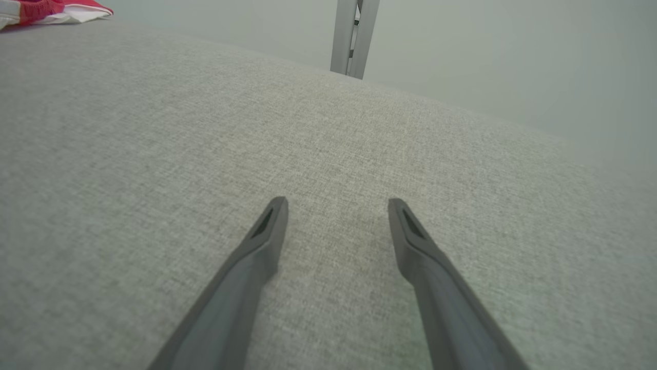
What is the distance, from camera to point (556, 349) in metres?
0.08

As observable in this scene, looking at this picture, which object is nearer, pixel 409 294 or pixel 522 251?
pixel 409 294

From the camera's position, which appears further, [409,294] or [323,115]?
[323,115]

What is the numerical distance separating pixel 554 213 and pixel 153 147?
214 mm

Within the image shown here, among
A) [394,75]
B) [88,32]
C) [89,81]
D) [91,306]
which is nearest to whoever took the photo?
[91,306]

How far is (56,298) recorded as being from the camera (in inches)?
2.93

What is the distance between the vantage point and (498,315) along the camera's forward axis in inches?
3.48

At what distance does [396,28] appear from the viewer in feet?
1.58

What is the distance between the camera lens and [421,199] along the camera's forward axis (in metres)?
0.12

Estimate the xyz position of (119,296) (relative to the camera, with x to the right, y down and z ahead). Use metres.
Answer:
(-0.065, 0.035, 0.077)

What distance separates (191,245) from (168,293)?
1.7 centimetres

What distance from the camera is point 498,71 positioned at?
46.9 cm

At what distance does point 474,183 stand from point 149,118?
0.19m

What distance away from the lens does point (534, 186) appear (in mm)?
151

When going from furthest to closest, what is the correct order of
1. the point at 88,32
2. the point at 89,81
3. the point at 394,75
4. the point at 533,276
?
the point at 394,75 → the point at 88,32 → the point at 89,81 → the point at 533,276

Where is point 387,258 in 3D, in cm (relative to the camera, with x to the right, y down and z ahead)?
(2.3, 2.9, 9.9)

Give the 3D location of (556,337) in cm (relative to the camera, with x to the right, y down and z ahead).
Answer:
(8.1, 5.4, 8.5)

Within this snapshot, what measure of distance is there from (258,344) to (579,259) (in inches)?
5.62

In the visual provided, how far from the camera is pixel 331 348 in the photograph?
7.5cm

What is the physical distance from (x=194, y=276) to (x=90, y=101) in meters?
0.15

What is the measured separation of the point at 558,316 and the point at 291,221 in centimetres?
10.8

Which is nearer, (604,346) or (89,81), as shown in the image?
(604,346)

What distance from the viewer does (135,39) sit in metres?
0.25
